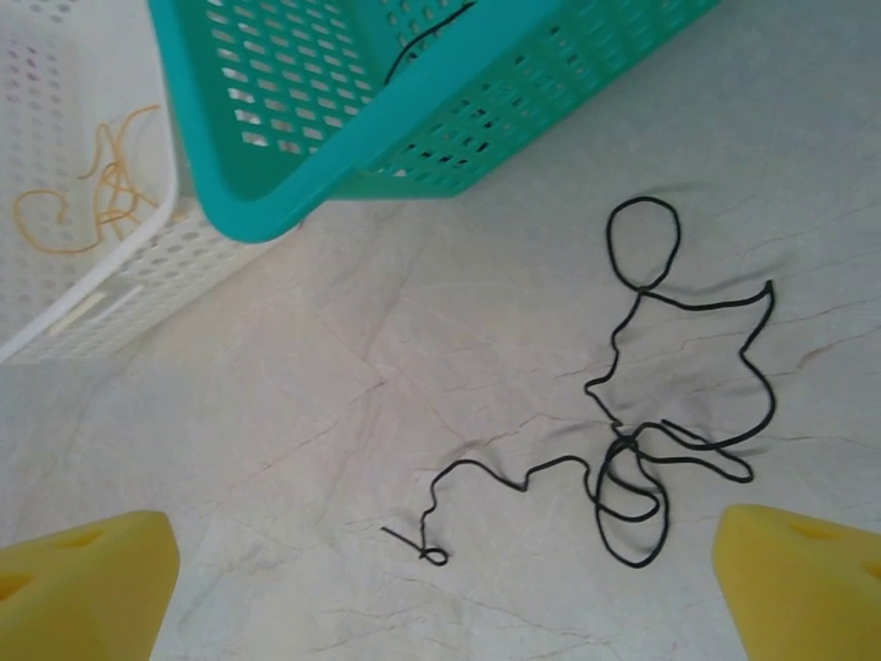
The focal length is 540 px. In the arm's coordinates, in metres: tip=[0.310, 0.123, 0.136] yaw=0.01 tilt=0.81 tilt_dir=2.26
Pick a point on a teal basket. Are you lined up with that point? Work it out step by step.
Teal basket: at (276, 208)
Going straight down, the gripper lands at: (632, 465)
Offset right in the picture ≈ -0.067 m
Offset up in the picture ≈ 0.080 m
Picture right, in the arm's axes = (cos(yaw), sin(yaw)) = (cos(0.01), sin(0.01)) = (1.000, 0.010)
Picture up, in the arm's axes = (-sin(yaw), cos(yaw)) = (-0.010, 1.000)
Move = offset right × picture right + offset up × picture up = -0.067 × (1.000, 0.010) + 0.080 × (-0.010, 1.000) = (-0.068, 0.079) m
New position = tip + move = (0.310, 0.123) + (-0.068, 0.079) = (0.242, 0.202) m
Length of the move = √((-0.068)² + 0.079²) = 0.104 m
Lined up (within 0.02 m)? 0.104 ≥ 0.02, so no
